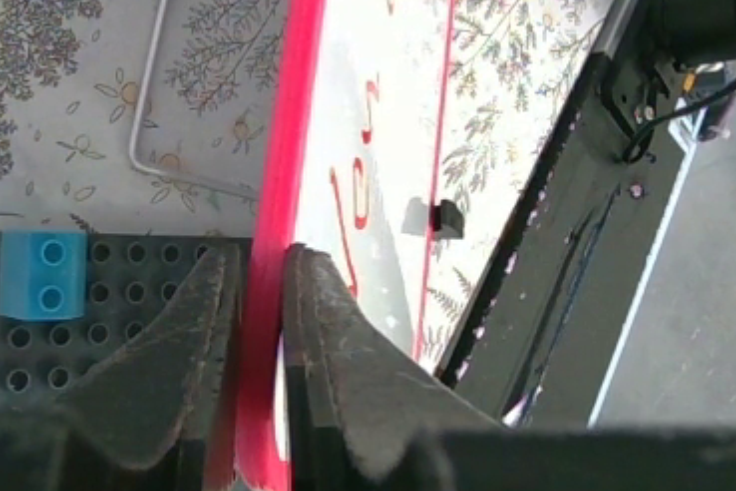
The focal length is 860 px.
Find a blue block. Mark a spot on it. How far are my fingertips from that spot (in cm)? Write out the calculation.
Where the fingertips would meet: pixel (270, 271), depth: about 14.9 cm
Blue block: pixel (40, 254), depth: about 31.3 cm
Ahead = object depth - fingertip depth = 31.3 - 14.9 = 16.4 cm
Right of the fingertips: about -8.6 cm
Down from the fingertips: about 1.5 cm
Distance = sqrt(ahead^2 + right^2 + down^2) = sqrt(16.4^2 + (-8.6)^2 + 1.5^2) = 18.6 cm
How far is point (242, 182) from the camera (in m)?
0.402
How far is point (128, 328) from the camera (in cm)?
34.9
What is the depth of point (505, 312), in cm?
51.0
